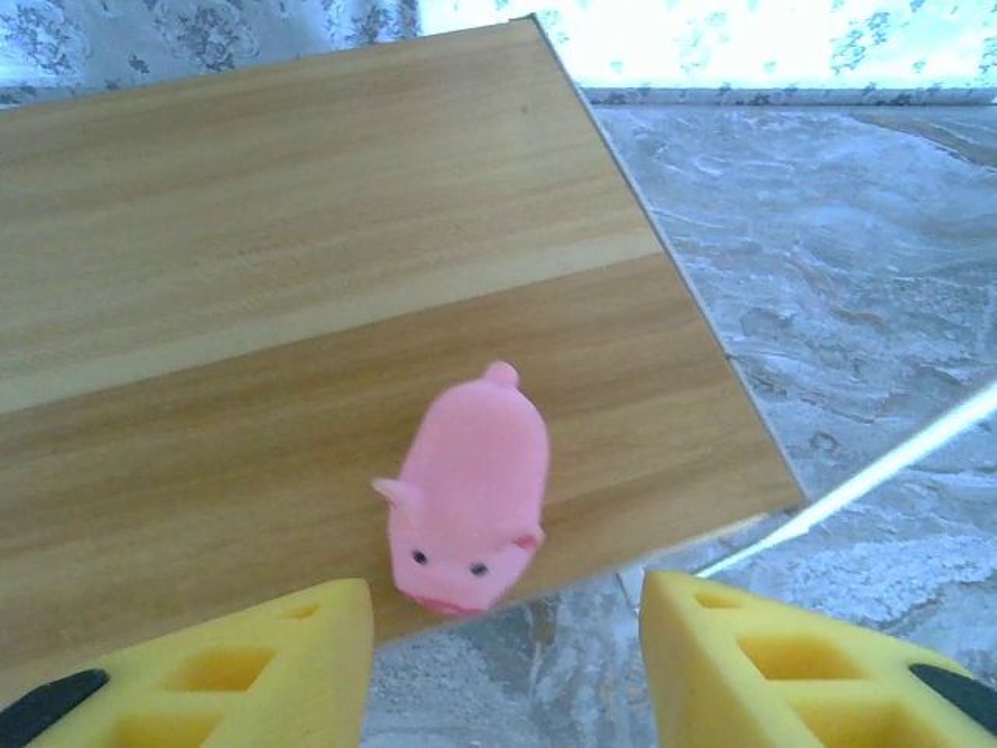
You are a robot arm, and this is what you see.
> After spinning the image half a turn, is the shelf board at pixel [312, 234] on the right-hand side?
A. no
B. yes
B.
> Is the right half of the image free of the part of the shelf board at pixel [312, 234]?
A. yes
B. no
A.
